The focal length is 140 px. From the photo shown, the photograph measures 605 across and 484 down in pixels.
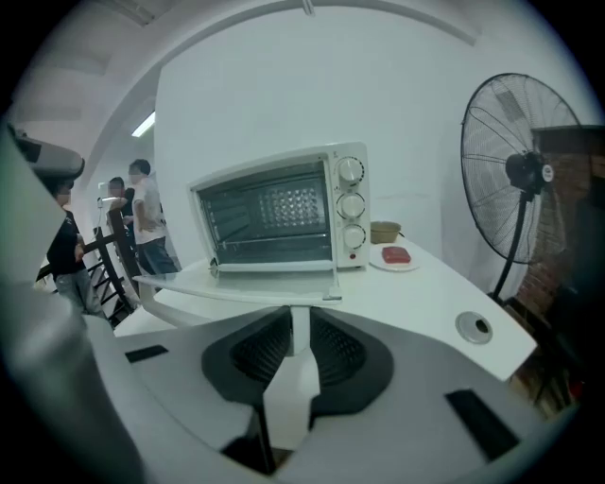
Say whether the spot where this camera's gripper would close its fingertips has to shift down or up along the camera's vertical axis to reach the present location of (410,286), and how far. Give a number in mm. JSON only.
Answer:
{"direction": "down", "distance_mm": 40}

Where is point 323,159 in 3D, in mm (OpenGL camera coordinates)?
(36, 147, -239)

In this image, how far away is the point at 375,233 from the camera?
1.391 ft

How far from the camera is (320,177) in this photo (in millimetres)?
275

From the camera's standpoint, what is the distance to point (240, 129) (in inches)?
19.02

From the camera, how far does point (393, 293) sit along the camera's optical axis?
0.232 meters

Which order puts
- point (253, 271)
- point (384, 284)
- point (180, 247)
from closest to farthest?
1. point (384, 284)
2. point (253, 271)
3. point (180, 247)

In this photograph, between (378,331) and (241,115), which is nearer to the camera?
(378,331)

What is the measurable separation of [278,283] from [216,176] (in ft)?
0.925

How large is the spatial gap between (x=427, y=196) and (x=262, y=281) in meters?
0.735

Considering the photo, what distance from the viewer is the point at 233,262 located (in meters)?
0.371

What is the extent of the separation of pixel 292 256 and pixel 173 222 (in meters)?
0.804

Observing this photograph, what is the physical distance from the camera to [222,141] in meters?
0.502

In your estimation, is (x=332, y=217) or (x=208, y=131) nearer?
(x=332, y=217)

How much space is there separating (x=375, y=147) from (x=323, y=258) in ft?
1.596

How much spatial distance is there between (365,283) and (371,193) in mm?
406

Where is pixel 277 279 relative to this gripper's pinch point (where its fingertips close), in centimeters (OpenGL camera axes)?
(-5.6, -4.1, -22.4)

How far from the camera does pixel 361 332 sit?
2.67 inches

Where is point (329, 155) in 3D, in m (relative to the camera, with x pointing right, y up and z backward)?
(0.045, 0.150, -0.230)

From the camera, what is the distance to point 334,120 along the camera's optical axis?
44.6 centimetres

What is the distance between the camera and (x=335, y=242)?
289mm

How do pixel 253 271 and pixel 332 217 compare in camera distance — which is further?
pixel 253 271

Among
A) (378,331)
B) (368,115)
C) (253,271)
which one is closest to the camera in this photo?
(378,331)

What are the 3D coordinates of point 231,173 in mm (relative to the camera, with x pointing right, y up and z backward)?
(-156, 142, -270)

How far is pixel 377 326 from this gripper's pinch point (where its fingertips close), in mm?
62

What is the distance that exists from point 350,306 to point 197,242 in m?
0.816

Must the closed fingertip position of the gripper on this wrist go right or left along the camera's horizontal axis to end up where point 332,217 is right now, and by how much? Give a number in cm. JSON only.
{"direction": "right", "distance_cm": 6.3}
